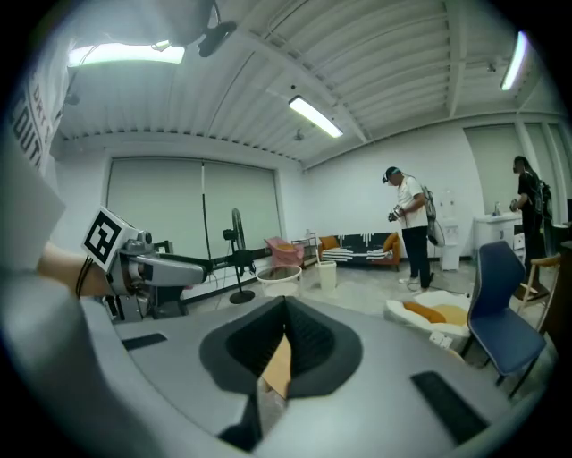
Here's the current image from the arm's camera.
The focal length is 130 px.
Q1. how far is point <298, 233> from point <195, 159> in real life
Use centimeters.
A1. 299.6 centimeters.

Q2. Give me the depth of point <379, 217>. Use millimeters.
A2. 2728 millimeters.

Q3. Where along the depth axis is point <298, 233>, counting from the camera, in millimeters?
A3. 3669 millimeters.

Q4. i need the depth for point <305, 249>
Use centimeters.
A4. 382.4 centimeters.

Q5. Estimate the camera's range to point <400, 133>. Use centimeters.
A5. 206.9 centimeters.

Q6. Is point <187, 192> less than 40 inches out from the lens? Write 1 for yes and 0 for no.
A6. 0

